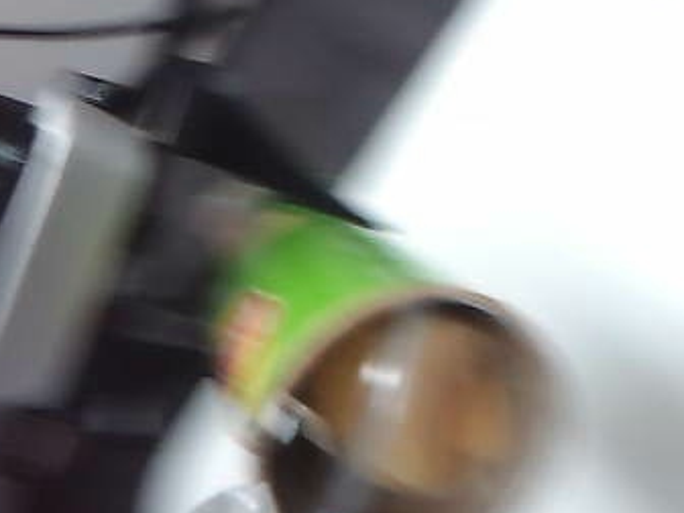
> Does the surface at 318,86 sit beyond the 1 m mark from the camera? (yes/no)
yes
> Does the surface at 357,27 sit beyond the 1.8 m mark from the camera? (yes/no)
yes
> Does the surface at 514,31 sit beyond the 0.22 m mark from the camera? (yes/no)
yes
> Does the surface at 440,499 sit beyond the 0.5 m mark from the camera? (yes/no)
no
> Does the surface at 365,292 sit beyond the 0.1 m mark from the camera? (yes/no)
yes
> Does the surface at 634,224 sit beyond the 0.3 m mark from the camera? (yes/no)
yes
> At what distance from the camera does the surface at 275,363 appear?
0.222 m
